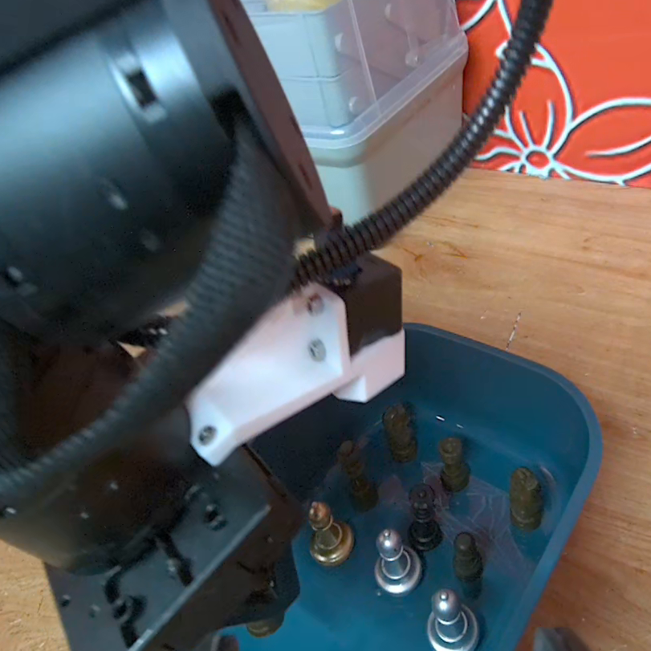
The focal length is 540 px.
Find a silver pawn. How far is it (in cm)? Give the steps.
Location: (400, 569)
Edges: (398, 531), (398, 595)
Size in pixels = 595 - 531 = 64 px
Real size ~ 3.4 cm
Distance from the camera = focal length * real size / size in pixels = 540 * 3.4 / 64 = 28.7 cm
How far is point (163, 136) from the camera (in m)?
0.09
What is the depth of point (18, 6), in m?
0.08
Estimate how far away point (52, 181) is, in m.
0.09
